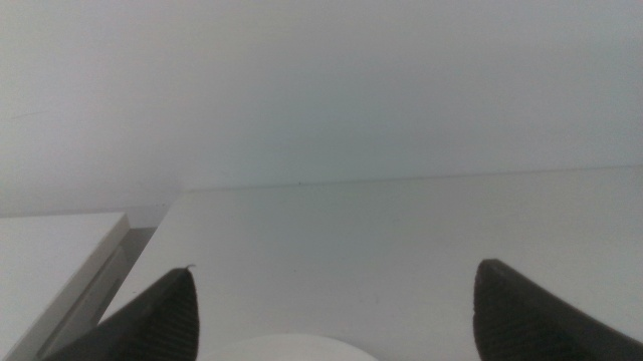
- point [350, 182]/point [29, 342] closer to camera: Point [29, 342]
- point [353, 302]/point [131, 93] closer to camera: Point [353, 302]
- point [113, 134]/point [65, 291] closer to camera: Point [65, 291]
